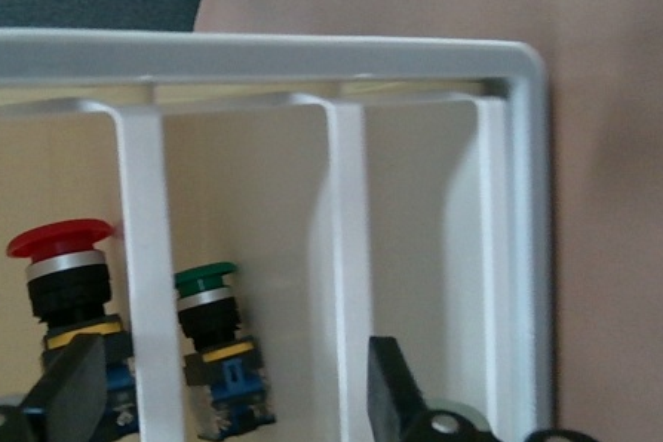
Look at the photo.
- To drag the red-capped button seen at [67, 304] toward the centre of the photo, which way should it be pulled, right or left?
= right
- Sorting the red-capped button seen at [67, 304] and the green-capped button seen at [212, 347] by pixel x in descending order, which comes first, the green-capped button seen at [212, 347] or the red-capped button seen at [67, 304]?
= the green-capped button
